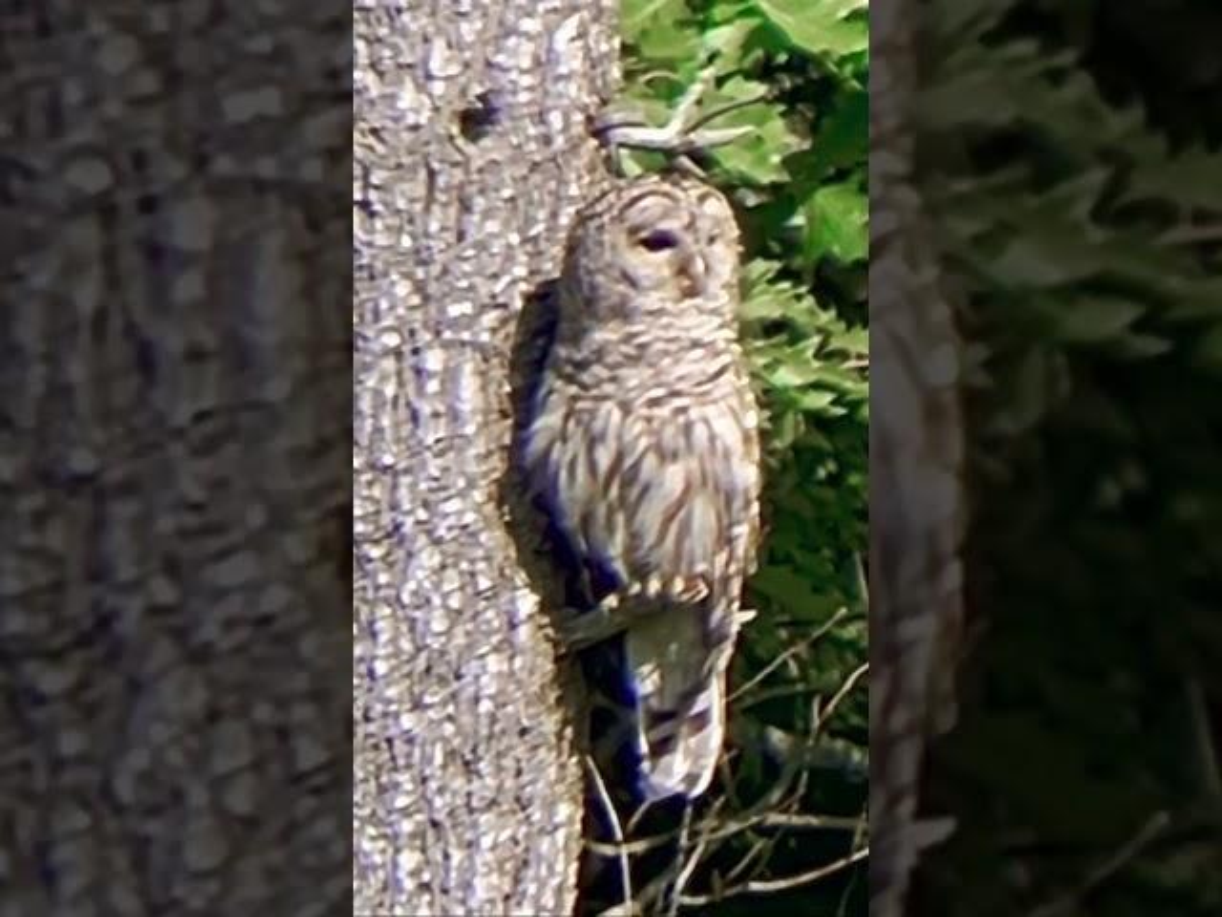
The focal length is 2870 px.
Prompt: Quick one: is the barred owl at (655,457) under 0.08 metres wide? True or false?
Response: False

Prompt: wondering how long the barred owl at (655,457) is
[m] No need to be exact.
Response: Roughly 0.5 metres at its longest.

